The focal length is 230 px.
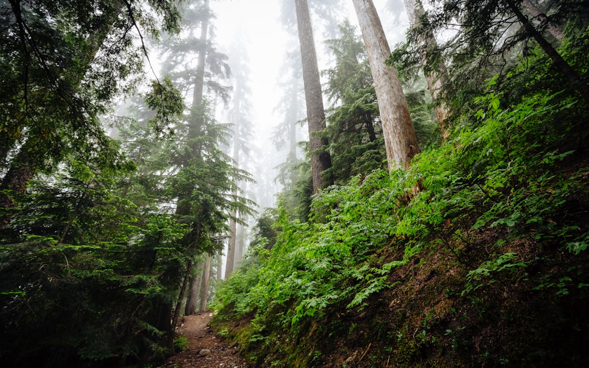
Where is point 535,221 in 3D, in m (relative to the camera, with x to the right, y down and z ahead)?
(1.96, 0.30, 1.86)

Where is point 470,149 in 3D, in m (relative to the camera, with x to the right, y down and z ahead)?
(2.22, -0.44, 2.88)

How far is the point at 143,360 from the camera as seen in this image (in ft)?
17.6

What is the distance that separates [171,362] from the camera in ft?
18.8

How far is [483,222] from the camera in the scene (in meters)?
2.06

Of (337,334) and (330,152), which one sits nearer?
(337,334)

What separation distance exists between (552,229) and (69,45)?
7.42 m

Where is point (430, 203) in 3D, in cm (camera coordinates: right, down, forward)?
(158, 22, 265)

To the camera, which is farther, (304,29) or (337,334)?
(304,29)

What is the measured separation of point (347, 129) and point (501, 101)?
5133 mm

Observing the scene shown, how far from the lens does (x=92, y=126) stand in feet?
15.2

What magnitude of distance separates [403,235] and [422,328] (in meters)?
1.45

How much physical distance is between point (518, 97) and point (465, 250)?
82.8 inches

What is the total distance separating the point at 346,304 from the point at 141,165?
10.00 meters

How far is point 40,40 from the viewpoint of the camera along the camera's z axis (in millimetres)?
3879

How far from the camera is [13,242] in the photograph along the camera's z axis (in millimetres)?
4297

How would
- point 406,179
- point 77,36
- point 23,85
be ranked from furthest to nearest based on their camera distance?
point 77,36 → point 23,85 → point 406,179

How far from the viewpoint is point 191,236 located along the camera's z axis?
24.6 feet

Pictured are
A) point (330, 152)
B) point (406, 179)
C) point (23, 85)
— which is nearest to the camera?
point (406, 179)

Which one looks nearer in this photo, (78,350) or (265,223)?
(78,350)

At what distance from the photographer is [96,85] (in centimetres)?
466

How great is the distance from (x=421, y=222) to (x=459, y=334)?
47.2 inches

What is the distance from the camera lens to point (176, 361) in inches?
229
